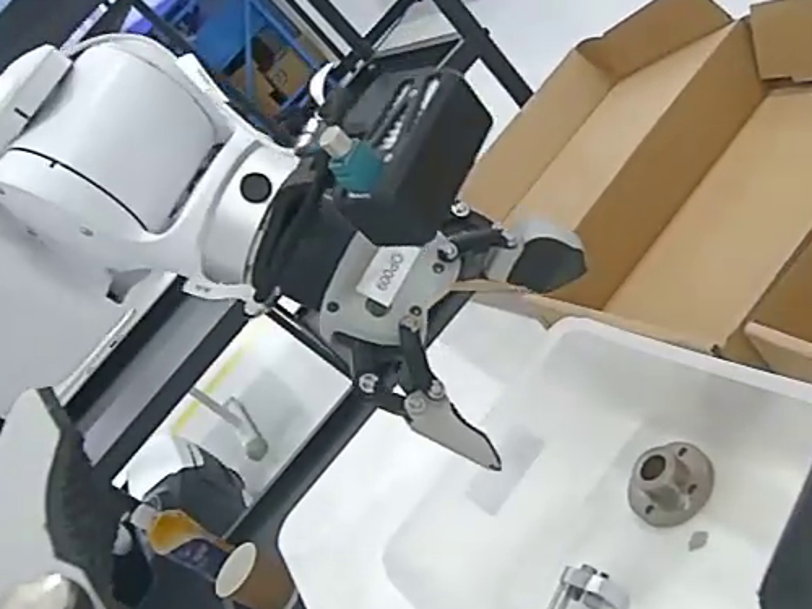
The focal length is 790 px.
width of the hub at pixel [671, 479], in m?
0.055

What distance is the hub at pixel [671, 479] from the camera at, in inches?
17.9

